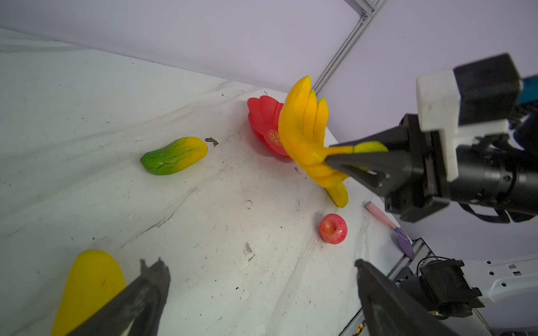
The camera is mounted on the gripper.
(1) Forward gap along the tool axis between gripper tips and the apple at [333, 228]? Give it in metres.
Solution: 0.255 metres.
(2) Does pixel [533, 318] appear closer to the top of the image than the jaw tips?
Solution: No.
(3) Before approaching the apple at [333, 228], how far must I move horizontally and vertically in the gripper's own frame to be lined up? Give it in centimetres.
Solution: Right by 15.8 centimetres, then down by 21.6 centimetres.
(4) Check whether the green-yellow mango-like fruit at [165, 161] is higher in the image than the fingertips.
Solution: Yes.
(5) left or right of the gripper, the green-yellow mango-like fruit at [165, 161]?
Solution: Left.
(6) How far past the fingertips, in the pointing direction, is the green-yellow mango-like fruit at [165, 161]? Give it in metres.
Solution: 0.234 metres.
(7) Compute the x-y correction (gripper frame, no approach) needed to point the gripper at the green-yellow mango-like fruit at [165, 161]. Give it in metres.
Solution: Left by 0.166 metres, then down by 0.052 metres.
